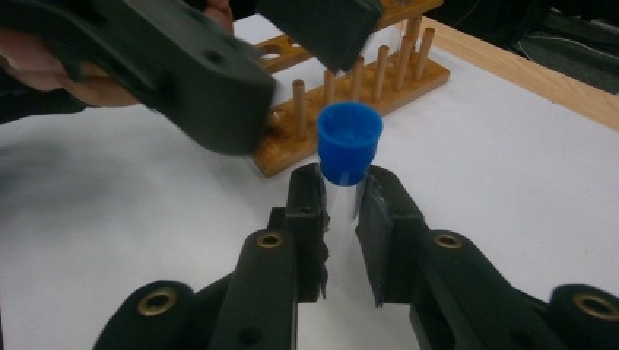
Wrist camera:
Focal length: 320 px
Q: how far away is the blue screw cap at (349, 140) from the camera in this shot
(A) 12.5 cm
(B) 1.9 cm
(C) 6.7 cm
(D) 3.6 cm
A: C
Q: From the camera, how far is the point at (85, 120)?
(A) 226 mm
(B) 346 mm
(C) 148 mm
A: B
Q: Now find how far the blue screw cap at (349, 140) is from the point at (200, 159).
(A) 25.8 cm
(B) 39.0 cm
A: A
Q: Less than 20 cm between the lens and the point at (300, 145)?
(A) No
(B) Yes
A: A
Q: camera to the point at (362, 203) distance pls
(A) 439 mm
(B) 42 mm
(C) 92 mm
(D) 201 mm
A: C
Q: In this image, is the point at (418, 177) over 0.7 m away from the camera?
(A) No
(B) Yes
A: A
